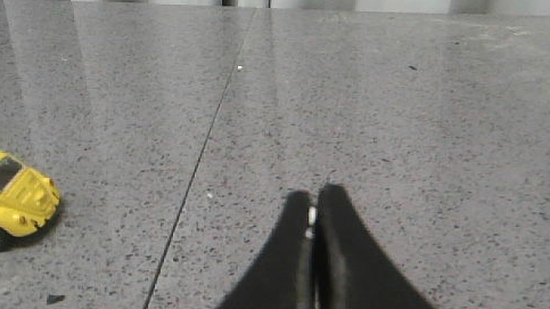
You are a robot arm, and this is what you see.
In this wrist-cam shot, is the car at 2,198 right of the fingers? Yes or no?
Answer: no
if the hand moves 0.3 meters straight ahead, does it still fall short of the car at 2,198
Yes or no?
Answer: no
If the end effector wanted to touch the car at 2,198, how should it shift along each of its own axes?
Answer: 0.159 meters left, 0.086 meters down and 0.145 meters forward
